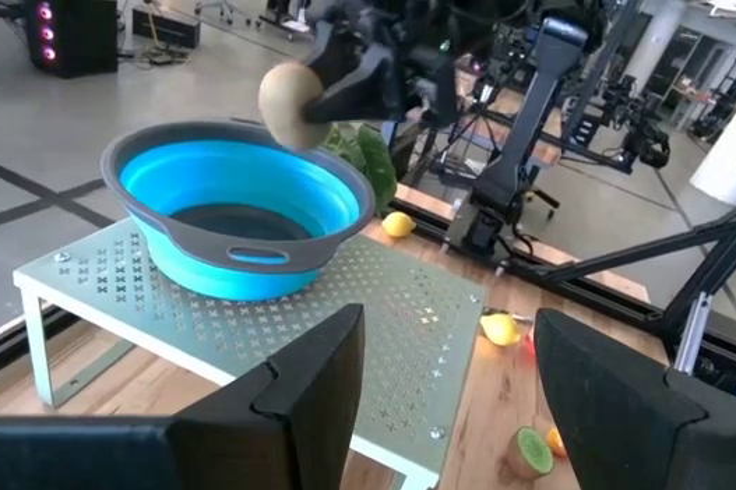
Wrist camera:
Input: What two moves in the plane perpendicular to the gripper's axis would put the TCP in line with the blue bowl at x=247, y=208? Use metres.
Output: You'd move 0.164 metres to the left and 0.050 metres down.
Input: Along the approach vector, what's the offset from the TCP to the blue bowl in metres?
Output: Approximately 0.322 metres.
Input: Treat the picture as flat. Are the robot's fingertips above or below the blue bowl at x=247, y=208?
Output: In the picture, the robot's fingertips are below the blue bowl at x=247, y=208.
